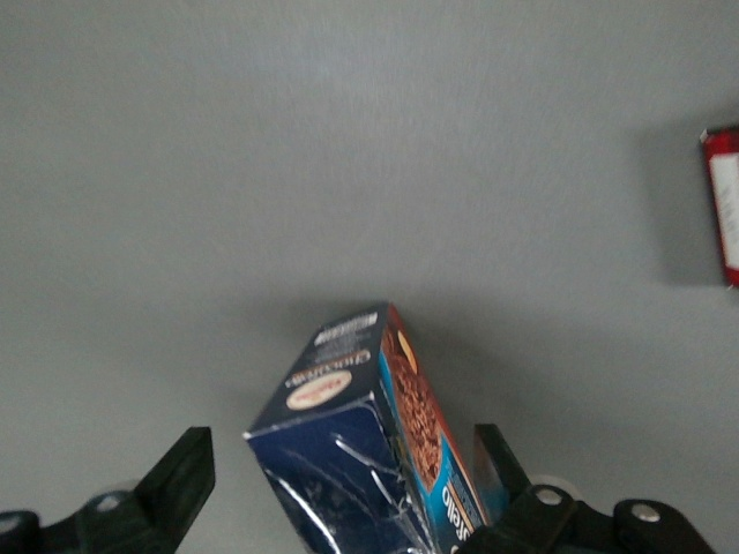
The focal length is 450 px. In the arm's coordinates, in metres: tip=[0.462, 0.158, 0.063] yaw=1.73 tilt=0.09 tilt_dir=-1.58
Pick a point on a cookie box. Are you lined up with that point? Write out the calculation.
Cookie box: at (359, 444)
Spot straight below the gripper: (339, 426)
Gap right in the image ≈ 0.012 m
Gap up in the image ≈ 0.014 m (measured parallel to the ground, though from here the point appears below the landing spot)
Image right, in the arm's axes = (cos(yaw), sin(yaw)) = (cos(1.73), sin(1.73)) = (-0.159, 0.987)
Image up, in the arm's axes = (-sin(yaw), cos(yaw)) = (-0.987, -0.159)
Move = gap right · image right + gap up · image up = 0.012 · (-0.159, 0.987) + 0.014 · (-0.987, -0.159) = (-0.016, 0.010) m
Target = tip + move = (0.462, 0.158) + (-0.016, 0.010) = (0.446, 0.168) m
Distance to move = √((-0.016)² + 0.010²) = 0.019 m
Lined up (within 0.02 m)? 0.019 < 0.02, so yes
